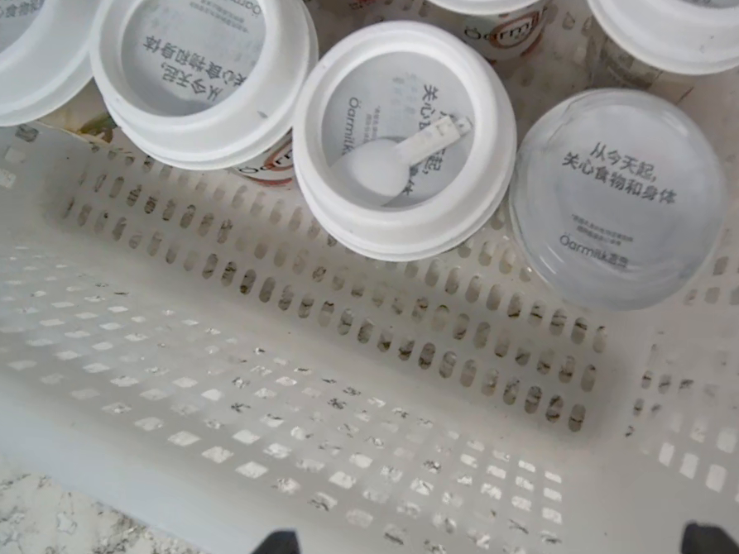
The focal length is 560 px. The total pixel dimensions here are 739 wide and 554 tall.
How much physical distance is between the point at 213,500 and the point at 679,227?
0.502 ft

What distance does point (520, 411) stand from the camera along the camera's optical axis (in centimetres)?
22.5

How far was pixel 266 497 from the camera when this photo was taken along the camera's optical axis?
14.7 centimetres

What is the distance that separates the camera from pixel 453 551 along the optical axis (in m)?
0.144

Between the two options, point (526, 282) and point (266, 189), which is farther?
point (266, 189)

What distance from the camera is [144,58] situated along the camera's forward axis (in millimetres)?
195

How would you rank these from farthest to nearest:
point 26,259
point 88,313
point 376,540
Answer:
point 26,259 > point 88,313 > point 376,540

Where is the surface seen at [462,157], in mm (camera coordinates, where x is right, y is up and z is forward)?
(30, 34, 167)

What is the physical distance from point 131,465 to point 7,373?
0.044 metres

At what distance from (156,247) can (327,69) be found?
14.0cm

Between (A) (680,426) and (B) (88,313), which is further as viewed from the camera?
(B) (88,313)

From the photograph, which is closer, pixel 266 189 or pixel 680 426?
pixel 680 426

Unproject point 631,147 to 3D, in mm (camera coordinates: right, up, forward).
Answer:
(89, 41, 174)

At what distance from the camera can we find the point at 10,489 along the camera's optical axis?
28.0 cm

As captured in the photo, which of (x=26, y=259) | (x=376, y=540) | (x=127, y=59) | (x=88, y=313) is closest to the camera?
(x=376, y=540)

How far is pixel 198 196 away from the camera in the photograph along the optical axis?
0.904 feet

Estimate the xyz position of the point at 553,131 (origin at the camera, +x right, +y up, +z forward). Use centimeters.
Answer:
(6.3, 4.6, 17.9)

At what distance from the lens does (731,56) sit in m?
0.150

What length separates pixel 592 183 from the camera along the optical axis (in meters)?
0.176

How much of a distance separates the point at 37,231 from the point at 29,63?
104 mm

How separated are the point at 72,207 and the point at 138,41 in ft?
0.387

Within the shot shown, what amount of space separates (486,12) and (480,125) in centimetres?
4.1

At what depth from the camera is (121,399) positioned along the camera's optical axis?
171 mm
